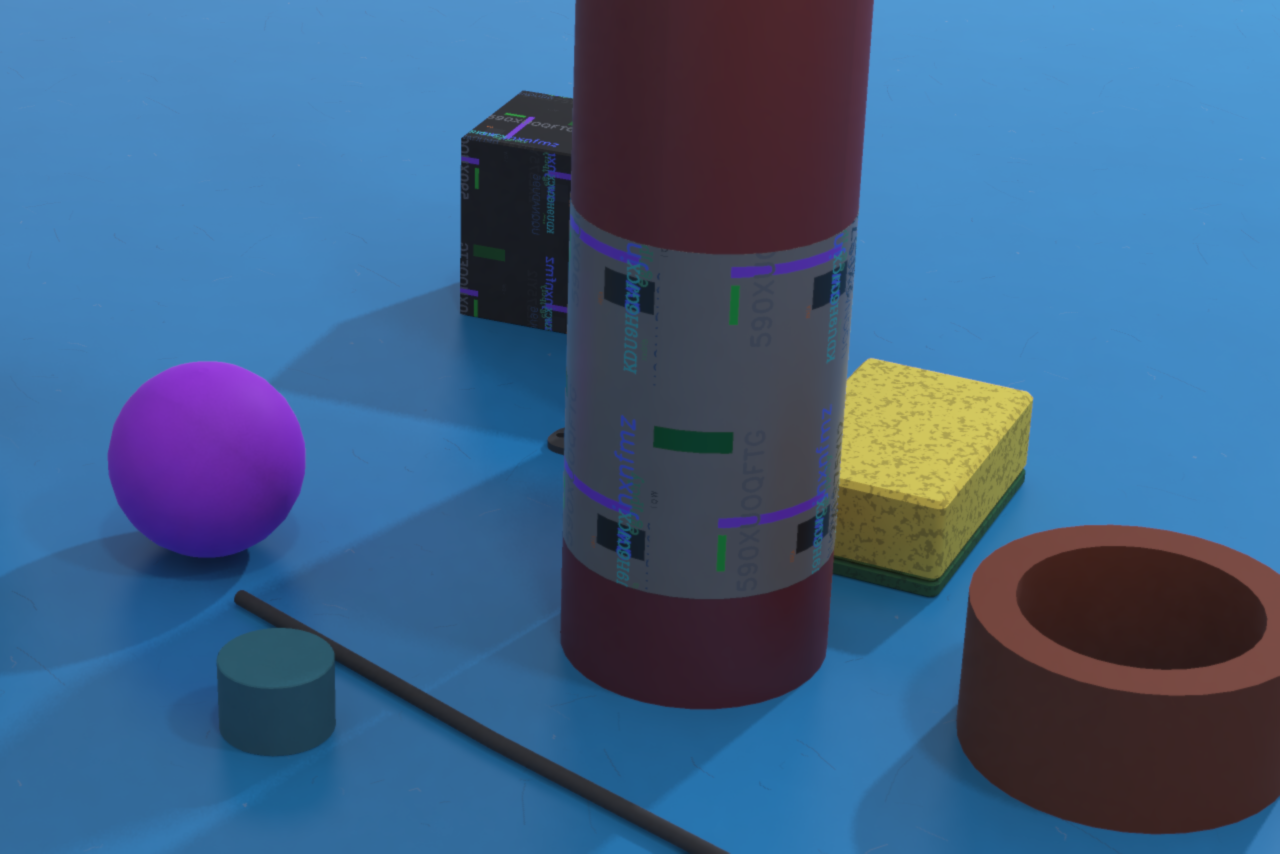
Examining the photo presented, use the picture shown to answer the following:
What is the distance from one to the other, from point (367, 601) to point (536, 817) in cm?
13.9

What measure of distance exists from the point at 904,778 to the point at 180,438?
26.3 centimetres

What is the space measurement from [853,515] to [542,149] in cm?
23.8

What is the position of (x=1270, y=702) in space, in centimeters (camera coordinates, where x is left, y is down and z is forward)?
(-18.5, 8.1, 81.9)

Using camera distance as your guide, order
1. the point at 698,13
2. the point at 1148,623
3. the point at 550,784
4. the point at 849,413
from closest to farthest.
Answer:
the point at 698,13
the point at 550,784
the point at 1148,623
the point at 849,413

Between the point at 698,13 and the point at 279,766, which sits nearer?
the point at 698,13

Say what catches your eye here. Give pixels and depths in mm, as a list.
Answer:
- cylinder (276, 691): 837 mm
- sponge (923, 472): 953 mm

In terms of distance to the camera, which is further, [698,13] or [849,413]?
[849,413]

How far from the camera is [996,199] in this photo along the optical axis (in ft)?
4.224

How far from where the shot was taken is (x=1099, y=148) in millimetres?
1354

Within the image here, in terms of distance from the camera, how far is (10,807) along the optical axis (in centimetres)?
81.9

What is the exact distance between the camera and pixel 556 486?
1.014 meters

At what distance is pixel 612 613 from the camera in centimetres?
87.6

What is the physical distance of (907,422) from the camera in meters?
0.988

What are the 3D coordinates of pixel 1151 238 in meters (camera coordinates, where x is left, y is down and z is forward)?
(-0.229, -0.084, 1.251)

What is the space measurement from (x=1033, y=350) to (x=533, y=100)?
230 mm

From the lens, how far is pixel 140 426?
92.5 cm

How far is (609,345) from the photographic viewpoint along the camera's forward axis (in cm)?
83.8
